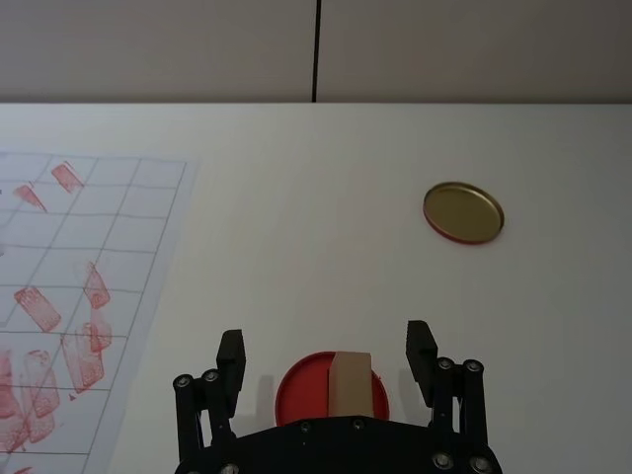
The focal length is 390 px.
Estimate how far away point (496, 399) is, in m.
0.255
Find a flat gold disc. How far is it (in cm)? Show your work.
Location: (463, 211)
Opposite edges: (425, 194), (500, 231)
Apparent size = sqrt((500 - 425)^2 + (231 - 194)^2) = 84 px
Physical size: about 6.8 cm
Depth = focal length * physical size / apparent size = 390 * 6.8 / 84 = 31.6 cm
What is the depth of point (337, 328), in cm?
27.1
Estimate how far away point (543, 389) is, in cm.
26.1
